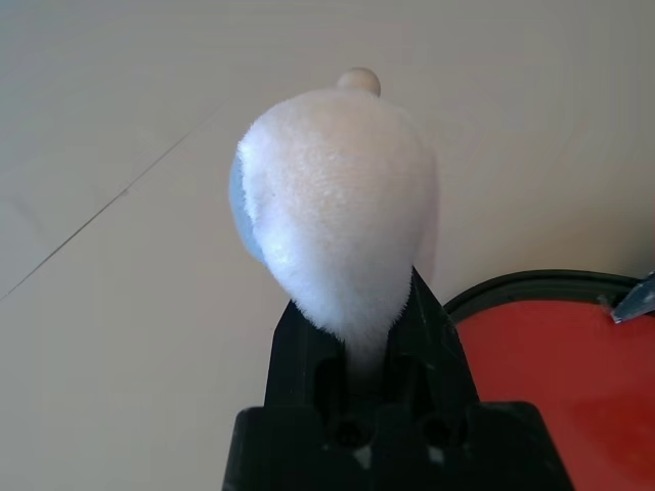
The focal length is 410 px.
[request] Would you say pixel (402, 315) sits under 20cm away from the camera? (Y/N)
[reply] Y.
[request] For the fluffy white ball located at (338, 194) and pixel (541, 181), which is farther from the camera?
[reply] Pixel (541, 181).
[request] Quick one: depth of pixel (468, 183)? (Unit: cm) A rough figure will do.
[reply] Approx. 25cm.
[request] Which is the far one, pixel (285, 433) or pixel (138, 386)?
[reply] Pixel (138, 386).
